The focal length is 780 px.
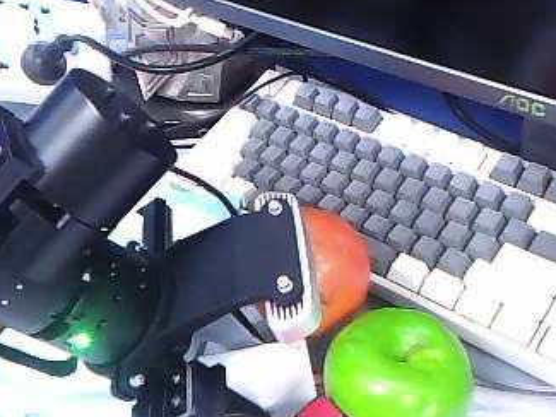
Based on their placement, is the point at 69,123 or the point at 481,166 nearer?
the point at 69,123

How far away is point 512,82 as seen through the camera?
1.286 feet

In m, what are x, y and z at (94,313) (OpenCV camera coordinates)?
(-0.084, 0.048, 0.359)

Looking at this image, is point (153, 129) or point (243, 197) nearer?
point (153, 129)

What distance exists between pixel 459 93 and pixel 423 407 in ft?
0.548

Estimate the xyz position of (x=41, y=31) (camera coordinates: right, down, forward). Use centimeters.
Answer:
(-21.1, -15.8, 68.5)

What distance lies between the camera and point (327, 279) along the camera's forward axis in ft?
1.511

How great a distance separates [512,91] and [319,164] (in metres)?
0.199

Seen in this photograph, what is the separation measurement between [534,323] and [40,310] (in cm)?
28.4

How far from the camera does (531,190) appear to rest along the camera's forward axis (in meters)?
0.522

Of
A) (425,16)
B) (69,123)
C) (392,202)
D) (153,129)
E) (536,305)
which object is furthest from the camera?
(392,202)

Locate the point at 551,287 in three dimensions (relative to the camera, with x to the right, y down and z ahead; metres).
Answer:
(0.165, 0.048, 0.479)

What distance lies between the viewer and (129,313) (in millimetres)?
370

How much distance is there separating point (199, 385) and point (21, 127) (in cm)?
15.0

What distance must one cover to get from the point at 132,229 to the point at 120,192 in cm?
22.1

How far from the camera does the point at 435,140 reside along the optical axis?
56.5 cm

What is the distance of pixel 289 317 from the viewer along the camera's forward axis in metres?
0.358

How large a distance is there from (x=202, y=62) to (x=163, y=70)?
1.45 inches

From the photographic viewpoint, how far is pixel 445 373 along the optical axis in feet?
1.404

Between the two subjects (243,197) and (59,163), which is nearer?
(59,163)

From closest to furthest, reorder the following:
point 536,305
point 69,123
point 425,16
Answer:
point 69,123
point 425,16
point 536,305

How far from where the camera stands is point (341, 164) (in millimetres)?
565

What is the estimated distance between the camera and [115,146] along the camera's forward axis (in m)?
0.312
